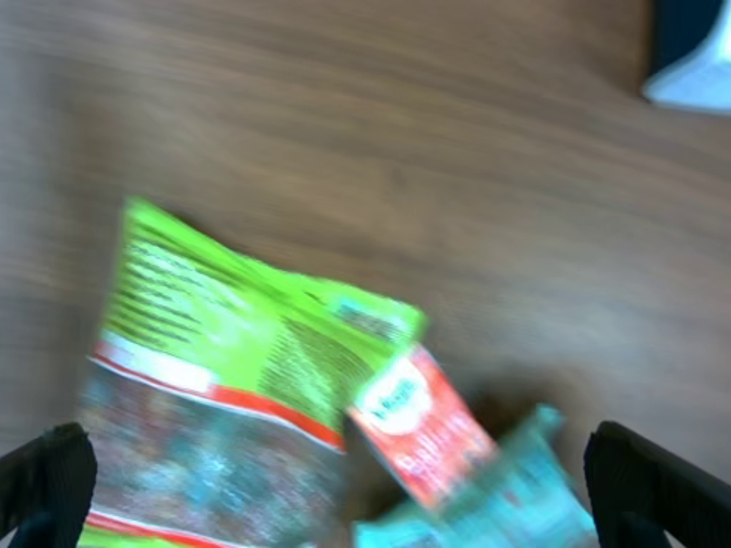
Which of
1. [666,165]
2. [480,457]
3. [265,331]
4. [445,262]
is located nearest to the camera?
[265,331]

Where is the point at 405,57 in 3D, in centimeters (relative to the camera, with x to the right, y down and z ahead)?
(2.2, -11.8, 27.0)

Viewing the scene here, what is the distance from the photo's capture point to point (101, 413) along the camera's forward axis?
0.21 meters

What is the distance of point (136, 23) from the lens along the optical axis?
0.23m

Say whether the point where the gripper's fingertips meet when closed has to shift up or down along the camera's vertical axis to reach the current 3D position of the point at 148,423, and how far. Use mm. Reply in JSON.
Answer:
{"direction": "down", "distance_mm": 32}

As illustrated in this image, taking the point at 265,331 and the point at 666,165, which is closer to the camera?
the point at 265,331

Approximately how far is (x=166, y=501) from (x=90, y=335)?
3.34 inches

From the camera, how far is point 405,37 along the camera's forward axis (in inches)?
10.61

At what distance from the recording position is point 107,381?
0.696ft

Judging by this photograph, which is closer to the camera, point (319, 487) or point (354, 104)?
point (319, 487)

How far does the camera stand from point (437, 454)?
249 mm

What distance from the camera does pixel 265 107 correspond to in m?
0.25

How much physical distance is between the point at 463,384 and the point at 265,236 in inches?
5.54

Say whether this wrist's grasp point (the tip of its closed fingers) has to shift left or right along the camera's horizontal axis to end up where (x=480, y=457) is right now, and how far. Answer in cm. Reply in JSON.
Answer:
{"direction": "right", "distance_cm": 6.6}

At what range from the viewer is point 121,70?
228 mm

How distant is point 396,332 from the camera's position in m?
0.24

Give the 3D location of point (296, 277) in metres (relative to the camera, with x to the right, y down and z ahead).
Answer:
(-0.031, 0.002, 0.217)

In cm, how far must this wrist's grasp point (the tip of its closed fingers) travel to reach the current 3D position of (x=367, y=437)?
15.6

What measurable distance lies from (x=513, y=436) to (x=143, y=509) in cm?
19.2

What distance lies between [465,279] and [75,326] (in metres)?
0.20

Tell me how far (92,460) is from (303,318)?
5.07 inches

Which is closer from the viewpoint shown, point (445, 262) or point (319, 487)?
point (319, 487)

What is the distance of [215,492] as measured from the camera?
222 millimetres

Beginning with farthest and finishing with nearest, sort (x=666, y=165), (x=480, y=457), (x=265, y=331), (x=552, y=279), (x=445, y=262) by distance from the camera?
(x=666, y=165)
(x=552, y=279)
(x=445, y=262)
(x=480, y=457)
(x=265, y=331)

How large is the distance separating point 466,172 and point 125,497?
0.24 metres

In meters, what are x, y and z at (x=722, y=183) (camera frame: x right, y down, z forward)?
(0.239, -0.061, 0.339)

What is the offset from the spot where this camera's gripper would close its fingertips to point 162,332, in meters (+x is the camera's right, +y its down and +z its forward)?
(-0.081, -0.009, 0.111)
